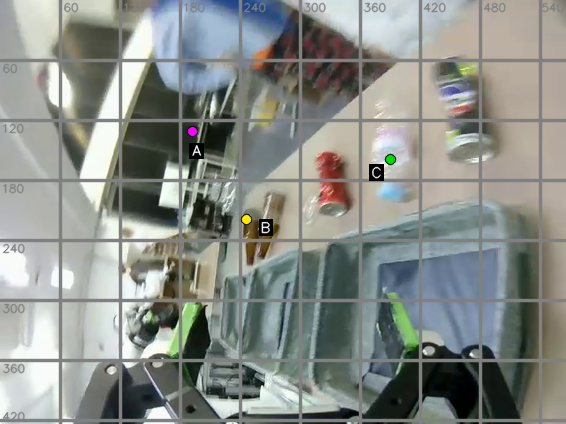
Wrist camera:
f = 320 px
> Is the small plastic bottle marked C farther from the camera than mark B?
No.
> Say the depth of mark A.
Maybe 554.8cm.
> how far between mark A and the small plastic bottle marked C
It's about 563.2cm.
